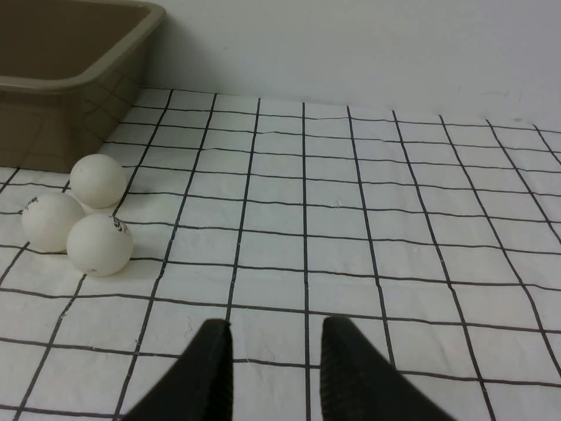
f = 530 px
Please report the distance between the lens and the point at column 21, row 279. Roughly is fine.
about 333 millimeters

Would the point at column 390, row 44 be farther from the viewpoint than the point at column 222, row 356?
yes

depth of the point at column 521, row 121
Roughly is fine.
about 573 millimeters

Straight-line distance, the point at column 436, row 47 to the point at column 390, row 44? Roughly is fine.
about 44 millimeters

